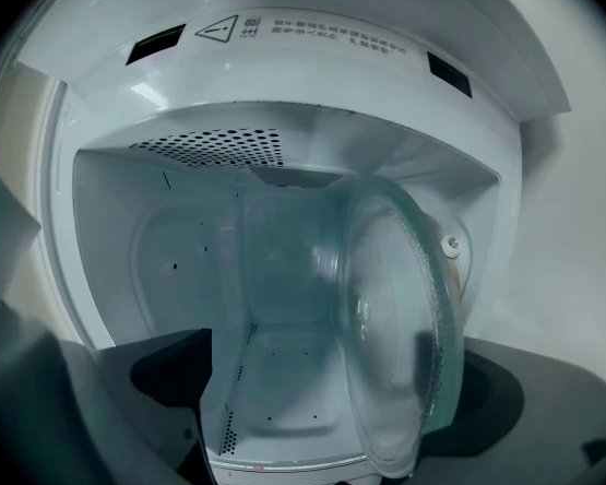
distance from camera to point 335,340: 29.1 cm
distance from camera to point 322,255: 30.3 cm
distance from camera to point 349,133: 4.3 cm
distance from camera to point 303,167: 8.8 cm
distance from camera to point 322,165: 7.9 cm
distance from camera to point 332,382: 21.3 cm
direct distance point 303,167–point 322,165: 1.3 cm
